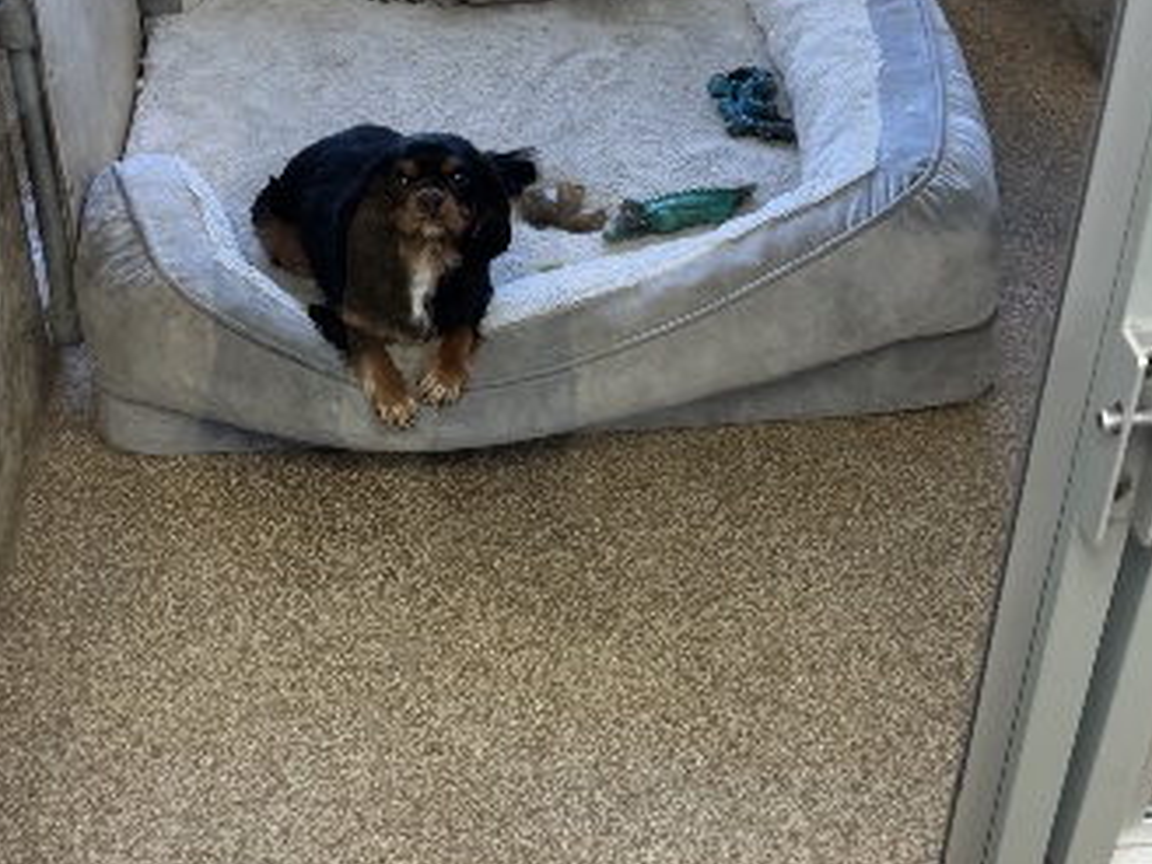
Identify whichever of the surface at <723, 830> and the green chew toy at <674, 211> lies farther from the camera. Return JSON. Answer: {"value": "green chew toy at <674, 211>"}
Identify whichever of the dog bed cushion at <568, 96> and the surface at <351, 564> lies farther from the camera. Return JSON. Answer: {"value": "dog bed cushion at <568, 96>"}
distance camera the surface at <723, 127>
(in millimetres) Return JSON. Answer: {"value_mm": 2954}
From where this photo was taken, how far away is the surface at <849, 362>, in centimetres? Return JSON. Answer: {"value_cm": 266.0}
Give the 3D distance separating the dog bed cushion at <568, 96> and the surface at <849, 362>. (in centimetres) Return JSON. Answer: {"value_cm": 54.5}
